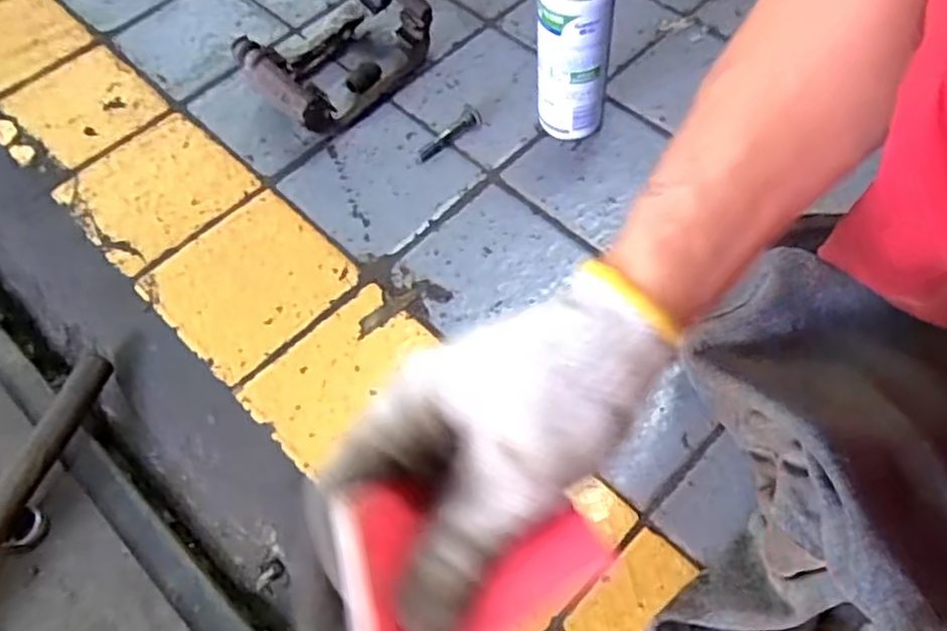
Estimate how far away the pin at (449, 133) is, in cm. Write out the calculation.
Opposite edges: (421, 162), (477, 109)
Actual size ≈ 7.5 cm
Size in pixels = √((477 − 421)² + (162 − 109)²) = 77 px
Focal length ≈ 700 px
Distance from the camera = focal length × actual size / size in pixels = 700 × 7.5 / 77 = 68.2 cm
